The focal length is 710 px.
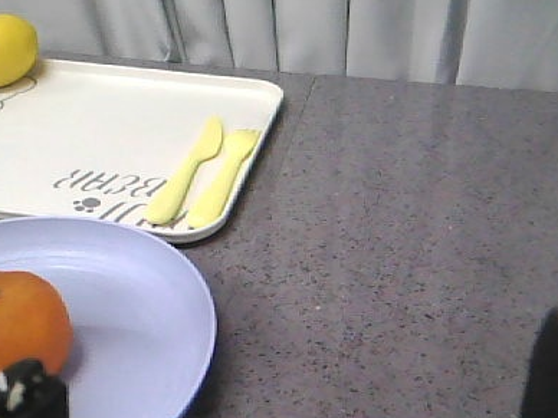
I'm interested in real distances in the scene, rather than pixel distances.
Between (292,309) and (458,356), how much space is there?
10.1 centimetres

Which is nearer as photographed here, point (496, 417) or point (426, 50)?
point (496, 417)

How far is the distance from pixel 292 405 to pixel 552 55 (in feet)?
1.567

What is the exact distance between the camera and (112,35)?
0.772m

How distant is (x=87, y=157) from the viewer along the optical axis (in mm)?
579

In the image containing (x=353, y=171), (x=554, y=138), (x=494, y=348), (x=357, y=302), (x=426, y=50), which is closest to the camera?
(x=494, y=348)

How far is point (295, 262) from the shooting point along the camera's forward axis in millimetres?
473

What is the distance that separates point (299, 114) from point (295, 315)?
0.272 m

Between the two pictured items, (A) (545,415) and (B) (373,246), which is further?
(B) (373,246)

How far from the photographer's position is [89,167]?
1.858 ft

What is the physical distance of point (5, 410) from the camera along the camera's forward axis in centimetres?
9.5

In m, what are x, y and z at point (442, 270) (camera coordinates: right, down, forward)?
(0.108, 0.041, 0.468)

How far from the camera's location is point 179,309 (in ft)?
1.343

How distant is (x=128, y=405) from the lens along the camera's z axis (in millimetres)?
367

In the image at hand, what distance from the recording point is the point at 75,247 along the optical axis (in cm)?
45.7

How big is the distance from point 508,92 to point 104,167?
0.399m

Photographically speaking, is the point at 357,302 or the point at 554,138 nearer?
the point at 357,302

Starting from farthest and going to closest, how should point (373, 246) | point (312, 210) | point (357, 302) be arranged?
point (312, 210) → point (373, 246) → point (357, 302)

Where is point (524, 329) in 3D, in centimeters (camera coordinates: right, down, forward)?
(14.5, 7.2, 42.2)

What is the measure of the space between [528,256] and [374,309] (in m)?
0.124

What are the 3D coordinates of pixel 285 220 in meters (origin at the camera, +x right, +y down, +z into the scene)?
(0.005, 0.008, 0.513)

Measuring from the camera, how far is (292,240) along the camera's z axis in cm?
49.3

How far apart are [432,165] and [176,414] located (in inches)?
13.11
